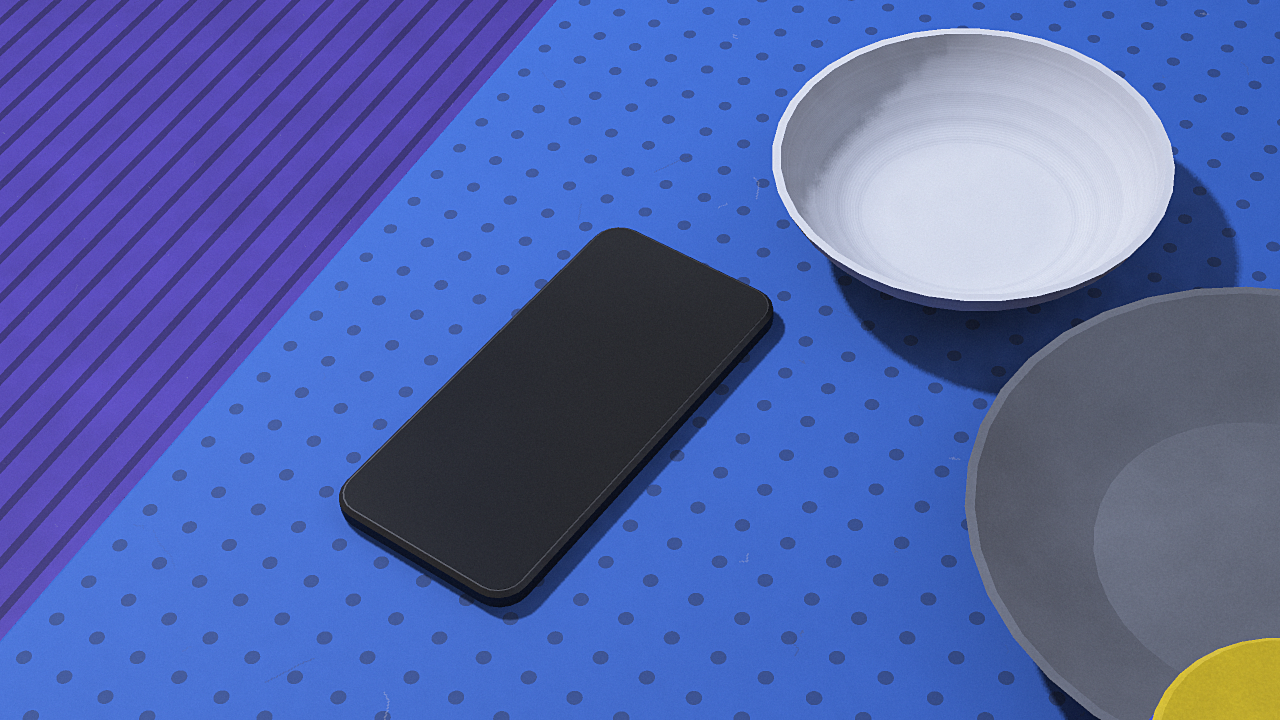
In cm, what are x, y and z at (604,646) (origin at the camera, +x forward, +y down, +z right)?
(63.8, 8.7, -1.1)

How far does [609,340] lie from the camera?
2.332ft

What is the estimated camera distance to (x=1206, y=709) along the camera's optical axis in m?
0.485

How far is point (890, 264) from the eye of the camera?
733 millimetres

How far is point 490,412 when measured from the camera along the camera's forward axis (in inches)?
27.25

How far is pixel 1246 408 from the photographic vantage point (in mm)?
680

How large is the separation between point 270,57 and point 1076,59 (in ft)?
3.758

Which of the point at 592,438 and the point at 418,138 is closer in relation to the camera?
the point at 592,438

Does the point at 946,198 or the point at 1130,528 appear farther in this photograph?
the point at 946,198

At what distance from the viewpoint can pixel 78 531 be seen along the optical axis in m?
1.460

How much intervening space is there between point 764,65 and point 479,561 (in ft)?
0.849

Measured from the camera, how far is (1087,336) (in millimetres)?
680

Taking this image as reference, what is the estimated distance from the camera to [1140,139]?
29.10 inches

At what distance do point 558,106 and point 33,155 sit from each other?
1034 mm

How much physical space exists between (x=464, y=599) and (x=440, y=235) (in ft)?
0.531

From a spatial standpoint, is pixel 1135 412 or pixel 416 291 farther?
pixel 416 291

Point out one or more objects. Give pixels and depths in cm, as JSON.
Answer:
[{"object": "phone", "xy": [555, 415], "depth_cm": 69.0}]

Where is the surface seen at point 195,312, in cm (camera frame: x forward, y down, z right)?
(159.5, -3.6, -33.8)
